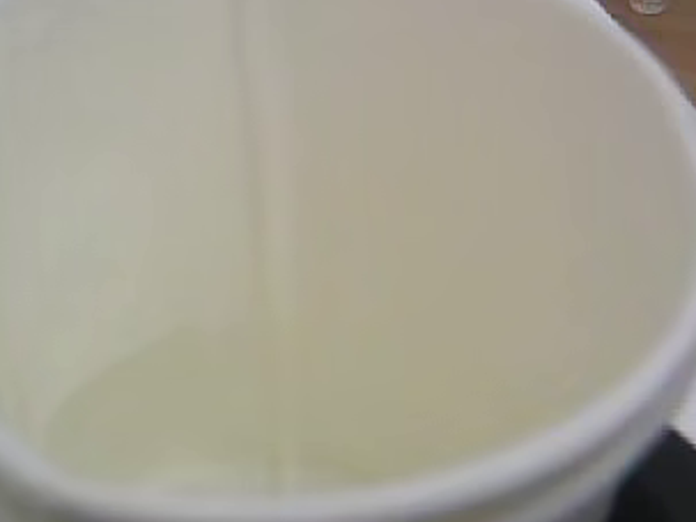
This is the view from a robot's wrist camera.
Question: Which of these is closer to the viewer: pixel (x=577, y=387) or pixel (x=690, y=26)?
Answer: It's pixel (x=577, y=387).

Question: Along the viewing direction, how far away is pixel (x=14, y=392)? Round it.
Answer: The camera is 12 cm from pixel (x=14, y=392).

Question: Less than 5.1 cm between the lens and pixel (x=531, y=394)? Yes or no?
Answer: No.

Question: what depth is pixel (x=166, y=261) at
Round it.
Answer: 13 cm from the camera.

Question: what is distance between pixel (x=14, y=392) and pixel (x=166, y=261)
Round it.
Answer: Around 2 cm, point to point.

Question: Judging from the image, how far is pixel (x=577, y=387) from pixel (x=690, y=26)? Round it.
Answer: My estimate is 210 cm.

